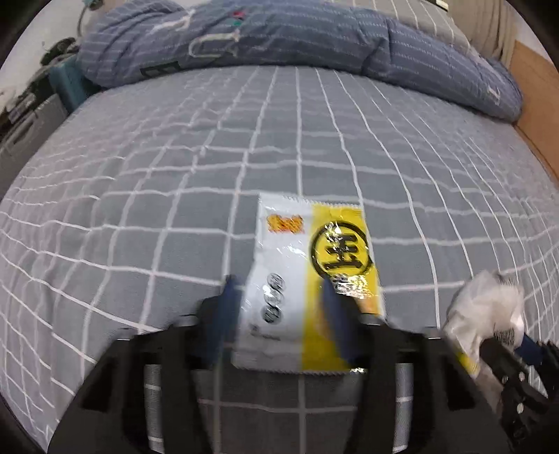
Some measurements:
How far away does the point at column 201, row 391 sit from the point where this was shot? Reply in plain English.

The depth is 8.8 centimetres.

distance camera the point at column 94, row 219
Reply in plain English.

I'd say 14.9 centimetres.

Which one is more distant from the lens: the point at column 328, row 405 or the point at column 364, row 246? Reply in plain English.

Probably the point at column 364, row 246.

What depth does the camera see the point at column 415, row 136 at? Reply in plain English.

Its depth is about 25.2 centimetres.

